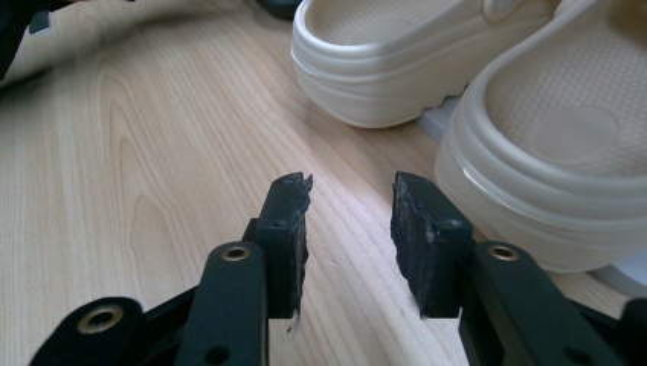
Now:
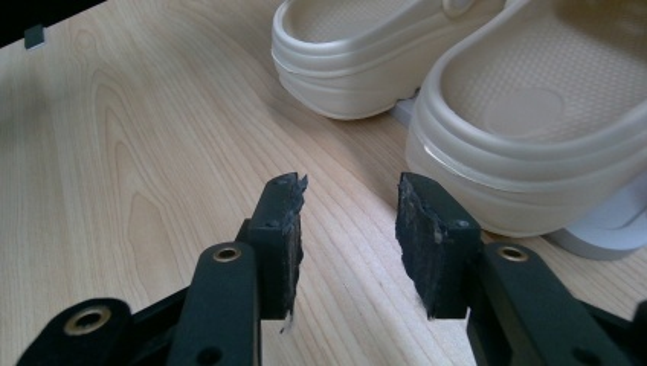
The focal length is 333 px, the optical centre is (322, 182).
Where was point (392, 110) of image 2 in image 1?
[418, 119]
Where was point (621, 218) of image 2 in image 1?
out of view
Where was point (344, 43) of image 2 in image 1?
[372, 47]
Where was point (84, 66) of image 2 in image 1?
[90, 55]
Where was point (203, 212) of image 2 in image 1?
[211, 221]
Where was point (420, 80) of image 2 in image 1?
[454, 89]
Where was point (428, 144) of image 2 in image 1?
[466, 166]
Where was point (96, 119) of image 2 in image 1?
[101, 113]
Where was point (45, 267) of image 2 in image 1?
[41, 272]
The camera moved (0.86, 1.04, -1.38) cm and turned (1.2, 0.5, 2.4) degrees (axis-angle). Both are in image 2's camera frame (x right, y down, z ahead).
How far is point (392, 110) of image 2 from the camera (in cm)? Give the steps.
Same point in image 1: (418, 119)
Lens distortion: small
Without the rotation = (418, 119) rotated by (-1.2, -0.5, -2.4) degrees = (412, 122)
Shift in x = 412 - 392 = 20 px
Pixels from centre = 412 - 322 = 90 px
Depth = (focal length * move right - pixels from centre * move ahead) / shift = (333 * 0.86 - 90 * (-1.38)) / 20 = (286.38 - (-124.2)) / 20 = 410.58 / 20 = 20.5 cm
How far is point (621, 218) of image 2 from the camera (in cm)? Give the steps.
Same point in image 1: out of view, so can't triangulate
Depth ≈ 14.5 cm
